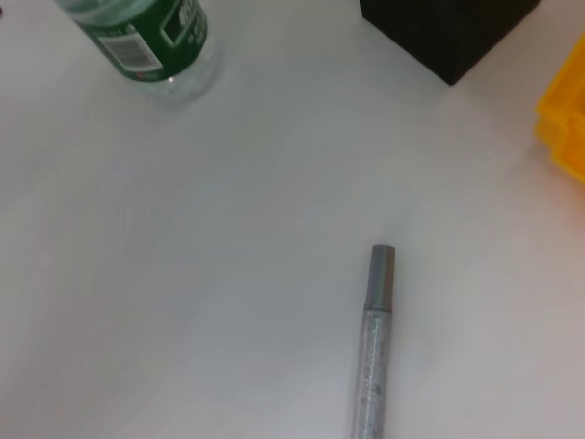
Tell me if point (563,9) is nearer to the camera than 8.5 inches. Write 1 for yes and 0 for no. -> 0
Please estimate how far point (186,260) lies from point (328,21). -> 6.4 inches
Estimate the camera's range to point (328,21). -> 13.7 inches
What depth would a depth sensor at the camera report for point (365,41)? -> 13.3 inches
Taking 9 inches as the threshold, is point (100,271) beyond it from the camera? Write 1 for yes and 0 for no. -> 1
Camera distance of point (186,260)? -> 12.5 inches
